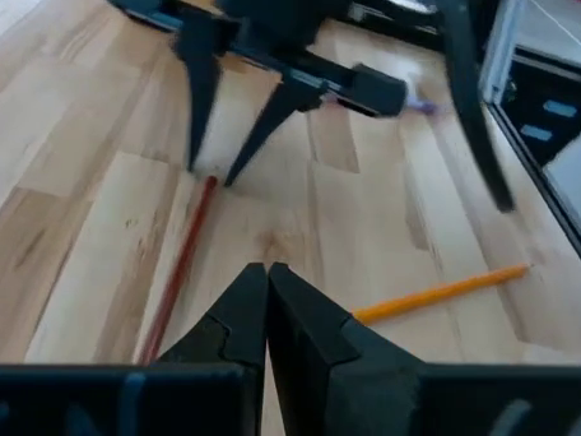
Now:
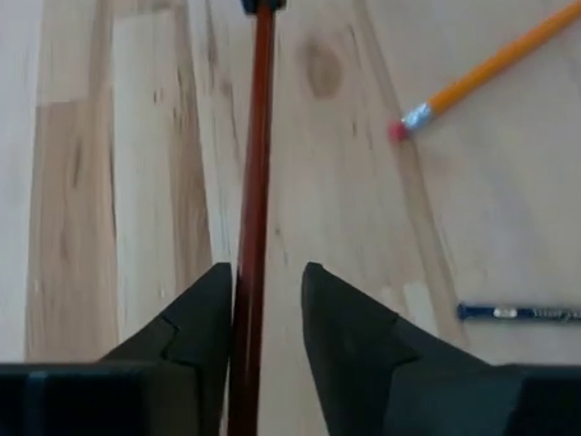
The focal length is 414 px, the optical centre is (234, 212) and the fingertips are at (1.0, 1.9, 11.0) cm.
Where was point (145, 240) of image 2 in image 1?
[65, 345]
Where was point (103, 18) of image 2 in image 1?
[108, 148]
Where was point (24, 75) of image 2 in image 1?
[17, 158]
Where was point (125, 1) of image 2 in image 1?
[132, 143]
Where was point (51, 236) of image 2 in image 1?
out of view
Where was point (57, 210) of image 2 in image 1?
out of view
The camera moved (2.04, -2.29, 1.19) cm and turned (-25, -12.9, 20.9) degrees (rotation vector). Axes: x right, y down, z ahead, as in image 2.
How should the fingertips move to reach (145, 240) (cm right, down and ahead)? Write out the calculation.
Match in image 1: (65, 345)
Lens distortion: small
With the camera's turn undone = (65, 345) rotated by (25, 12.9, -20.9) degrees = (192, 190)
Parallax in y = 190 − 240 = -50 px
Pixels from centre = 190 − 212 = -22 px
Depth = (focal length × move down − pixels from centre × move ahead) ÷ parallax = (414 × (-2.29) − (-22) × 1.19) ÷ (-50) = (-948.06 − (-26.18)) ÷ (-50) = -921.88 ÷ (-50) = 18.4 cm
Right of the camera = (x − centre x) × depth ÷ focal length = (145 − 234) × 18.4 ÷ 414 = -4.0 cm
Down from the camera = (y − centre y) × depth ÷ focal length = (240 − 212) × 18.4 ÷ 414 = 1.2 cm
Offset = (right, down, depth) − fingertips = (-4.0, 1.2, 18.4) − (1.0, 1.9, 11.0) = (-5.0, -0.7, 7.4) cm
Between the fingers? no
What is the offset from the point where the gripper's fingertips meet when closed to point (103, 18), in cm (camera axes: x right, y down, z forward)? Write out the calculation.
Match in image 1: (108, 148)
Lens distortion: small
With the camera's turn undone = (108, 148) rotated by (25, 12.9, -20.9) degrees = (142, -10)
Parallax in x = 142 − 103 = 39 px
Pixels from centre = 142 − 234 = -92 px
Depth = (focal length × move right − pixels from centre × move ahead) ÷ parallax = (414 × 2.04 − (-92) × 1.19) ÷ 39 = (844.56 − (-109.48)) ÷ 39 = 954.04 ÷ 39 = 24.5 cm
Right of the camera = (x − centre x) × depth ÷ focal length = (103 − 234) × 24.5 ÷ 414 = -7.8 cm
Down from the camera = (y − centre y) × depth ÷ focal length = (18 − 212) × 24.5 ÷ 414 = -11.5 cm
Offset = (right, down, depth) − fingertips = (-7.8, -11.5, 24.5) − (1.0, 1.9, 11.0) = (-8.8, -13.4, 13.5) cm
Between the fingers? no
